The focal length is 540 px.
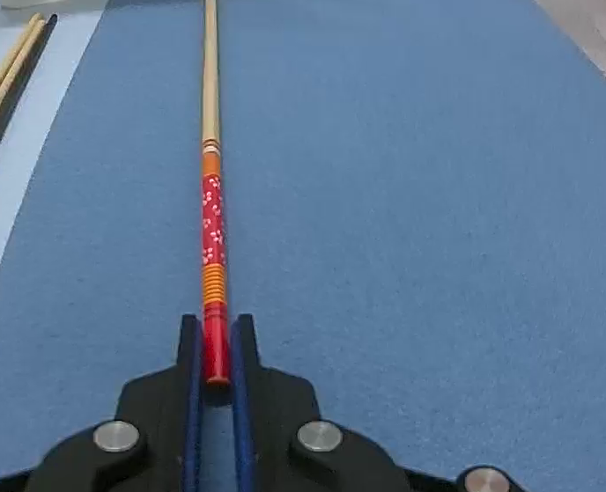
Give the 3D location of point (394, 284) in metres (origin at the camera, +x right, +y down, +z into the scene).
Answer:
(0.025, 0.011, 0.146)

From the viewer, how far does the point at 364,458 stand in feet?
0.247

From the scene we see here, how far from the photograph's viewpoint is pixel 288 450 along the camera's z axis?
79mm

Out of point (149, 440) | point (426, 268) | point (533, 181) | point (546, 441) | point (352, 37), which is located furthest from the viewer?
point (352, 37)

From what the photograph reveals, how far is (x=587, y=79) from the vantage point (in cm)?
21.8

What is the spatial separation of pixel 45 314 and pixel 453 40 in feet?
0.685

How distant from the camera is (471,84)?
0.690ft

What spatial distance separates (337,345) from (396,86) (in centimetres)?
11.9

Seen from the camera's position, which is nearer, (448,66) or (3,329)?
(3,329)

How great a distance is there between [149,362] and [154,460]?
57 mm

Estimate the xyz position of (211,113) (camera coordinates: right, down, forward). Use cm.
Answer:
(-3.3, -4.8, 19.1)

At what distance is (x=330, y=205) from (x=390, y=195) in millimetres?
20

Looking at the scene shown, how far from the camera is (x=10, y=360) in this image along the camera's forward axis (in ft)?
0.417

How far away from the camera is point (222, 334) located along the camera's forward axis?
129 mm

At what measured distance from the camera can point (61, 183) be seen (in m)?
0.173

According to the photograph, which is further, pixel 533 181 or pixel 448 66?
pixel 448 66

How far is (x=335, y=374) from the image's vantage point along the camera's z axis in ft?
0.421

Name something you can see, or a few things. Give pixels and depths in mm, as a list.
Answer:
- dark blue mat (477,198): 168 mm
- lone bamboo chopstick (210,117): 189 mm
